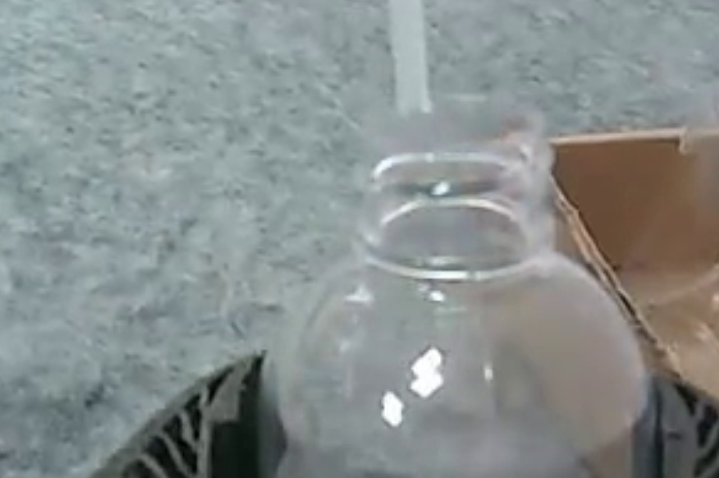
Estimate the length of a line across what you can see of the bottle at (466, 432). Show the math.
Physical span ≈ 4.1 cm
Endpoints: (267, 432), (641, 432)
Apparent span = 641 − 267 = 374 px
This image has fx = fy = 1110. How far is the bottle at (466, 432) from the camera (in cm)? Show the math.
Depth = focal length × physical span / apparent span = 1110 × 4.1 / 374 = 12.2 cm
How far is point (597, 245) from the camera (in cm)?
34.0
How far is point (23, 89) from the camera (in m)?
0.340
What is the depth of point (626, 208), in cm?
33.9
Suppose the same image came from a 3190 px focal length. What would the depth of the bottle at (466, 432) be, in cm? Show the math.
Depth = focal length × physical span / apparent span = 3190 × 4.1 / 374 = 35.0 cm
